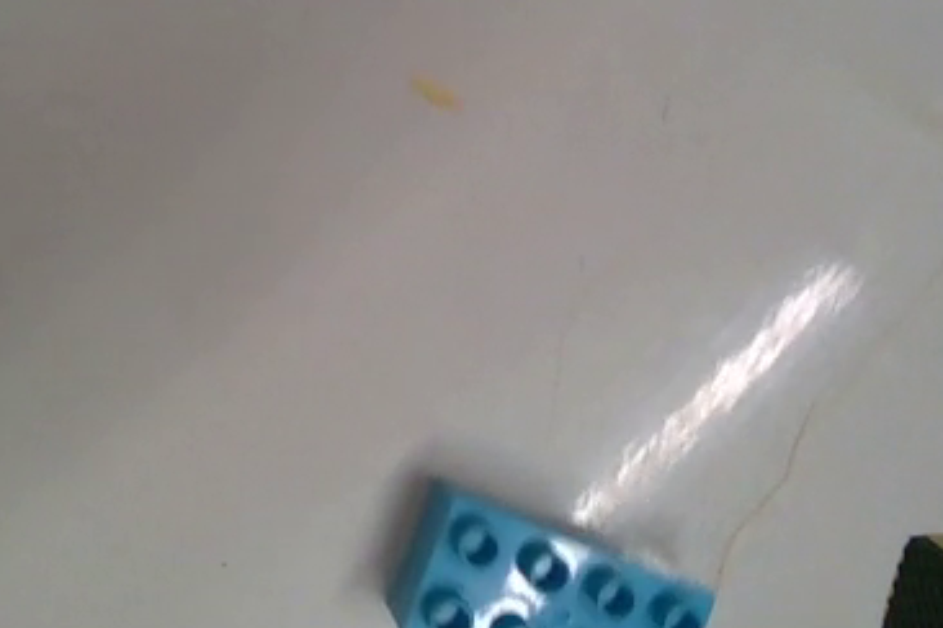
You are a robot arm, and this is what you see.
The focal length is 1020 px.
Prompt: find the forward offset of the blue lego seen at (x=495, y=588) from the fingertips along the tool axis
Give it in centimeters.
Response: 9.0 cm.

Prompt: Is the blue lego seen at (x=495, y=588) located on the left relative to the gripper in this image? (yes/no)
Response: No.

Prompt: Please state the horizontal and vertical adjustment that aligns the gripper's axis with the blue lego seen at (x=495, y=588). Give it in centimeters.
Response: Right 2.6 cm, down 9.3 cm.

